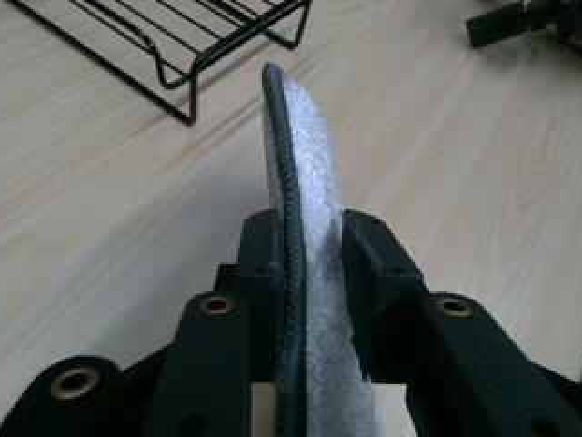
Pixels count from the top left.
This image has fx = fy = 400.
From the camera's viewpoint, the closer of the spot at pixel column 40, row 221 and the spot at pixel column 481, row 272 is the spot at pixel column 40, row 221.
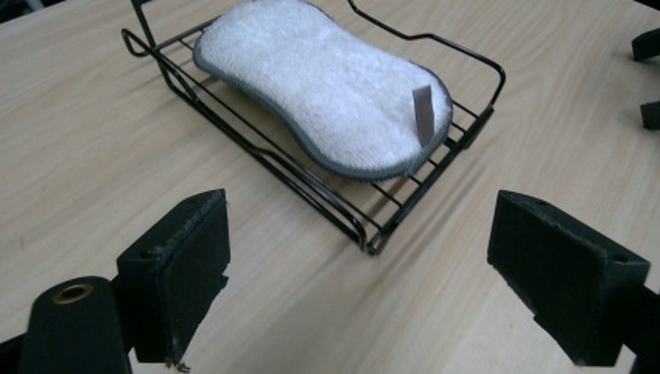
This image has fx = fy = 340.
From the camera's viewpoint, the closer of the spot at pixel column 624, row 331 and the spot at pixel column 3, row 133 is the spot at pixel column 624, row 331.
